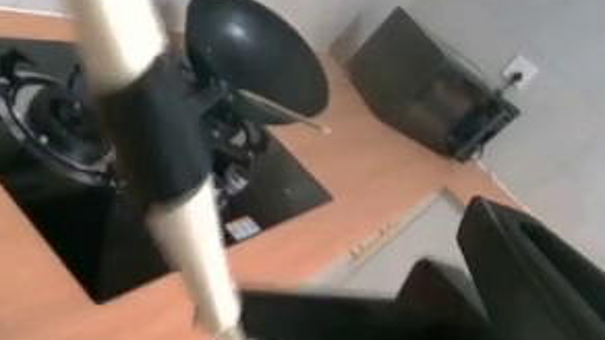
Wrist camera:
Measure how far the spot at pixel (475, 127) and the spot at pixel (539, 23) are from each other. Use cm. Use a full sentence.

The vector from the spot at pixel (475, 127) to the spot at pixel (539, 23) has a length of 30.3 cm.

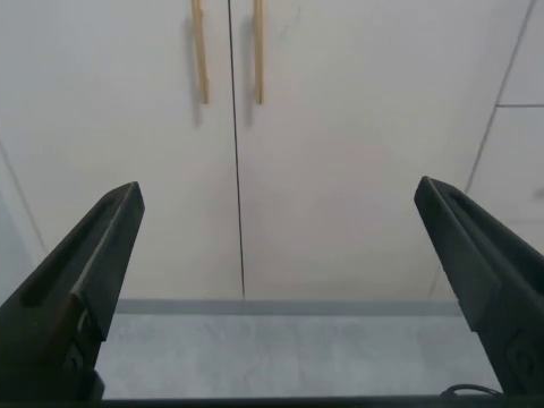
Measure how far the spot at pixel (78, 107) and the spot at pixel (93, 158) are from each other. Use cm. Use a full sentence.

The vector from the spot at pixel (78, 107) to the spot at pixel (93, 158) has a length of 9.0 cm.

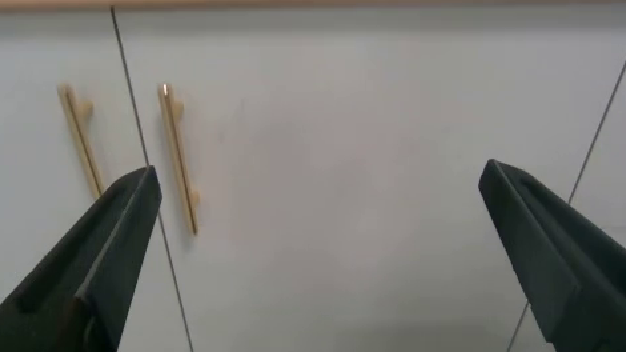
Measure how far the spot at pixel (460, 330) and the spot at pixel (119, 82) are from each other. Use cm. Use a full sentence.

The vector from the spot at pixel (460, 330) to the spot at pixel (119, 82) has a length of 48.6 cm.

